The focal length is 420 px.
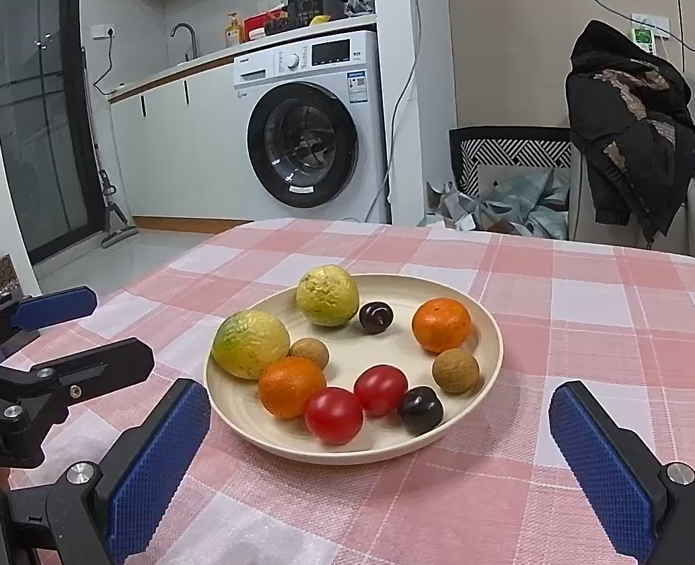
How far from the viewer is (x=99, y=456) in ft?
0.722

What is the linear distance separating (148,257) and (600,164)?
6.378 ft

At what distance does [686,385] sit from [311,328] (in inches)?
11.32

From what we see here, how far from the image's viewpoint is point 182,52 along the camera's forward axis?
2.212 m

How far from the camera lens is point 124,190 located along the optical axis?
2.264 metres

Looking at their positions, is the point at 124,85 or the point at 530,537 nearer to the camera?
the point at 530,537

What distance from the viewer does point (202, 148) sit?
1.820 metres

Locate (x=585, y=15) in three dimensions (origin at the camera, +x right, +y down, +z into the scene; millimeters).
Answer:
(945, -1091, 1204)

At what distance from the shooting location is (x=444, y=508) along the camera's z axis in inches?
6.85

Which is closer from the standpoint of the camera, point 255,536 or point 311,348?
point 255,536

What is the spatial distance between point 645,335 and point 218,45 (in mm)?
2522

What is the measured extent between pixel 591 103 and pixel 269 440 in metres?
1.028

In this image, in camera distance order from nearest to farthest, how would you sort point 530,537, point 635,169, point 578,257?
point 530,537 → point 578,257 → point 635,169

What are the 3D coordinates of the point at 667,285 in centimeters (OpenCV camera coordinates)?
(30.9, 0.5, 31.2)

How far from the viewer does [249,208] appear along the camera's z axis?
6.018 ft

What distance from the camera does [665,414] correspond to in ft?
0.615

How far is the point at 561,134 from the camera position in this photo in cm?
149.4

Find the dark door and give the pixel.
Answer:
(38, 89)
